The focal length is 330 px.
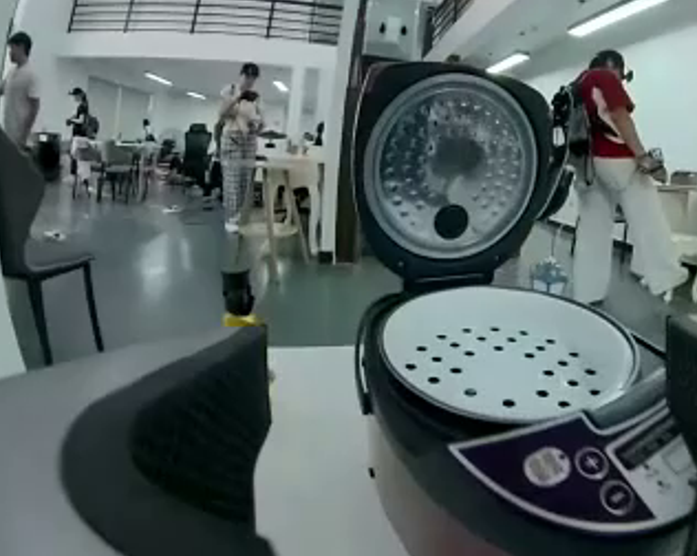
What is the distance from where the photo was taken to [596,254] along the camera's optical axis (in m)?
1.563

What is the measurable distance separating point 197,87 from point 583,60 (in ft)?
19.237

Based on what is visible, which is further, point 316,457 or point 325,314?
point 325,314

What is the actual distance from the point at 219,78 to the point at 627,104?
5.880 meters

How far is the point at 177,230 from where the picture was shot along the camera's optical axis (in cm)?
326.4

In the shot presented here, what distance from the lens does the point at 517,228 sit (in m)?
0.409

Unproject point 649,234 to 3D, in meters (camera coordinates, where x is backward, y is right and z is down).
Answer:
(-1.301, 1.560, -0.119)

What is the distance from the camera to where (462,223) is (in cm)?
40.7

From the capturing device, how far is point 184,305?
195.9 centimetres

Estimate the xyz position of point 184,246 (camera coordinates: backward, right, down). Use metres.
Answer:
(-2.861, -1.347, -0.200)

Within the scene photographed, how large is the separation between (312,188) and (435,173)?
7.446ft

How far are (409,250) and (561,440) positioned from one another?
0.943ft

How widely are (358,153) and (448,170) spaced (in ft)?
0.379

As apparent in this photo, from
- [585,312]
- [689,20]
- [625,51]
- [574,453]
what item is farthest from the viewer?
[625,51]

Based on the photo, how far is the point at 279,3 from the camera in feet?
15.354

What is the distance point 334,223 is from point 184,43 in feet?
16.112

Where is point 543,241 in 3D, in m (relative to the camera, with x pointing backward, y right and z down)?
(-2.927, 1.887, -0.273)

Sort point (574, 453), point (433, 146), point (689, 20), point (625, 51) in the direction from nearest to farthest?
point (574, 453), point (433, 146), point (689, 20), point (625, 51)

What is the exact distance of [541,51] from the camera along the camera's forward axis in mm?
3151

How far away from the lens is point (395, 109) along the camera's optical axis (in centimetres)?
33.3

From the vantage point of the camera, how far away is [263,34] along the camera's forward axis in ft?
16.042

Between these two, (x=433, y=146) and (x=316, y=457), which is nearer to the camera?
(x=433, y=146)
